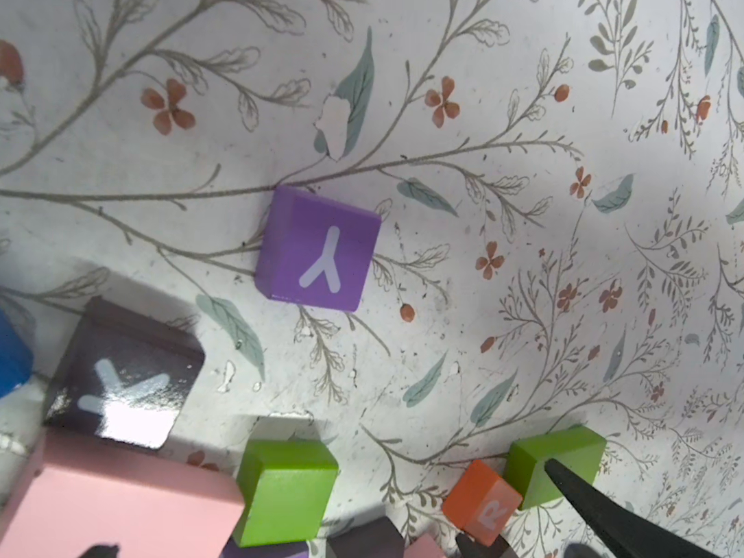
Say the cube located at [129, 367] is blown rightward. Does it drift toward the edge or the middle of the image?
the middle

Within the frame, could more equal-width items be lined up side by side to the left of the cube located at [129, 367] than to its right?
no

